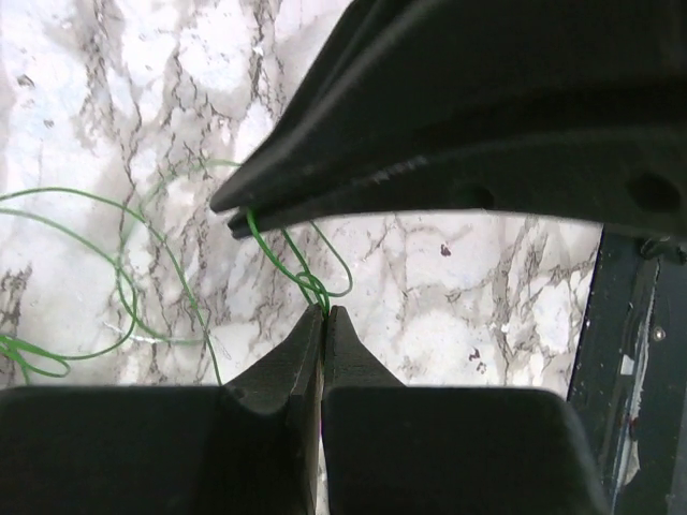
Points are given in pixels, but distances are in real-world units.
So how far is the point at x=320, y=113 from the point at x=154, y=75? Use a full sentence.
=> The point at x=320, y=113 and the point at x=154, y=75 are 8.3 inches apart.
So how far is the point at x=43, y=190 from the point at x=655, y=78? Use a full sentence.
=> The point at x=43, y=190 and the point at x=655, y=78 are 10.7 inches apart.
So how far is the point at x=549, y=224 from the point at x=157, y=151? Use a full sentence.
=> The point at x=549, y=224 and the point at x=157, y=151 are 11.6 inches apart.
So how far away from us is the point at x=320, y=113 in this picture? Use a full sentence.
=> The point at x=320, y=113 is at a depth of 3.6 inches.
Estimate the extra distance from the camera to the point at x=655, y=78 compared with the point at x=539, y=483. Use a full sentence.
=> The difference in camera distance, the point at x=655, y=78 minus the point at x=539, y=483, is 0.9 inches.
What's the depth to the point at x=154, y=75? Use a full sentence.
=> The depth at the point at x=154, y=75 is 9.9 inches.
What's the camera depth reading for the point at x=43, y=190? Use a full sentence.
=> Judging by eye, the point at x=43, y=190 is 9.0 inches from the camera.
